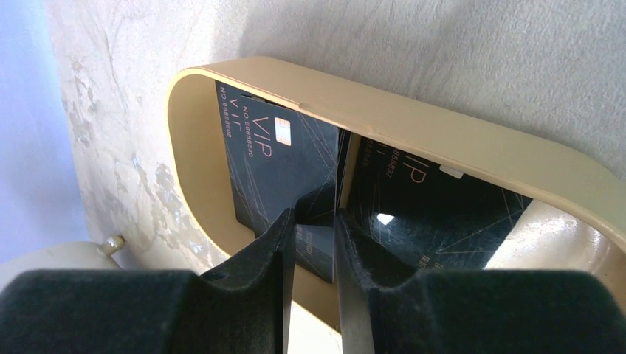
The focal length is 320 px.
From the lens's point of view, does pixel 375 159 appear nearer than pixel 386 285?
No

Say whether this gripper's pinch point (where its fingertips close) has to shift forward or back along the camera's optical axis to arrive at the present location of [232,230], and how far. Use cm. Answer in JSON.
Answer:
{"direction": "forward", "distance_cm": 3.4}

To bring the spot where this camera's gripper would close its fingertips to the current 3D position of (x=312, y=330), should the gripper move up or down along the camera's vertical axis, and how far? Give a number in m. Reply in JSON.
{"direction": "down", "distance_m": 0.098}

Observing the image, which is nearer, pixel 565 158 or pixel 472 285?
pixel 472 285

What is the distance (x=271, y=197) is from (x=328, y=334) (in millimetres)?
133

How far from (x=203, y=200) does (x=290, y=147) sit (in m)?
0.074

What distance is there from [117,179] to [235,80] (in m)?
0.319

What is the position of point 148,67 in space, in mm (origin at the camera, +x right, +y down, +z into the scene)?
(-120, -81, 223)

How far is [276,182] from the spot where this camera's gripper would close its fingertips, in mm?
24

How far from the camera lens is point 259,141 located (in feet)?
0.469

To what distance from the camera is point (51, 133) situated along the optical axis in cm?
41.6

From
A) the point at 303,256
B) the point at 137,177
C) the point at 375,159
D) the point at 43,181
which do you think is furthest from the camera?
the point at 43,181

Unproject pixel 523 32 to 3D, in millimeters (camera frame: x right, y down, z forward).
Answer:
(61, -45, 94)

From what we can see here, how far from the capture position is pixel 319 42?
5.33 inches

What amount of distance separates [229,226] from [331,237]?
0.069 metres

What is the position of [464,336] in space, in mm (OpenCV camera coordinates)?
(14, 15, 30)

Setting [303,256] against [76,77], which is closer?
[303,256]

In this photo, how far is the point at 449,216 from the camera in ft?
0.415

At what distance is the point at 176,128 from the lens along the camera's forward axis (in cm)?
15.5

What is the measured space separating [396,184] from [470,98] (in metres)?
0.044

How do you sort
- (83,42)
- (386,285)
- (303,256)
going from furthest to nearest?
(83,42), (303,256), (386,285)

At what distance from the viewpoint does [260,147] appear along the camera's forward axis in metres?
0.145

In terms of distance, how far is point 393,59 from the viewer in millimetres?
120

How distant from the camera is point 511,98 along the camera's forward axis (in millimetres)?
103

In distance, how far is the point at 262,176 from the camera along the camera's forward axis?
15.4 cm

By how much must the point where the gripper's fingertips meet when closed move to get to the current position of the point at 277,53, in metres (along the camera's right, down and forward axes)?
(-0.018, -0.076, 0.001)

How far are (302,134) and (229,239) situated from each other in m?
0.085
